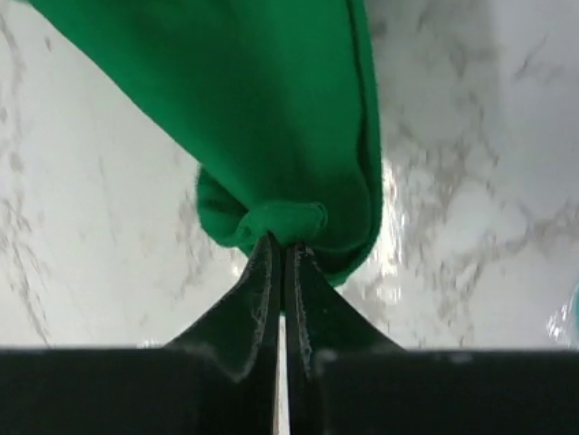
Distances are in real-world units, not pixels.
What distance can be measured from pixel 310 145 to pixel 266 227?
51 mm

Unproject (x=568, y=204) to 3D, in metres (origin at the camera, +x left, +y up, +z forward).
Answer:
(-0.094, 0.004, 0.178)

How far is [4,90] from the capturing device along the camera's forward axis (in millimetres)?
315

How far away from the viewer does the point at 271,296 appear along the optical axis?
101 mm

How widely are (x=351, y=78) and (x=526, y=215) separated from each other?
0.078 meters

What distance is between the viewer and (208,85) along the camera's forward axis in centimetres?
20.2

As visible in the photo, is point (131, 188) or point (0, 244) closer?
point (131, 188)

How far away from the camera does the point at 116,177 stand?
0.287 m

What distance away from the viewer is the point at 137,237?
0.293 m

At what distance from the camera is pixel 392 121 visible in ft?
0.656

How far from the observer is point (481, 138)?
0.186m

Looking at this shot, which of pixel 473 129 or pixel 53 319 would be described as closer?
pixel 473 129

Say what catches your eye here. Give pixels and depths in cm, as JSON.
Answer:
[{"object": "bunched wad", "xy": [283, 218], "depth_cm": 15.0}]

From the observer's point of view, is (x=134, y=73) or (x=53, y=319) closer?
(x=134, y=73)

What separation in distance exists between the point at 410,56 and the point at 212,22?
0.077 metres

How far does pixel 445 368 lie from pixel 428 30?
0.172 meters

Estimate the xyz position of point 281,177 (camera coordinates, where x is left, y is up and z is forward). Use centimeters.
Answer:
(0.3, 1.5, 19.3)

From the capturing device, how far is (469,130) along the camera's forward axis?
0.614 feet
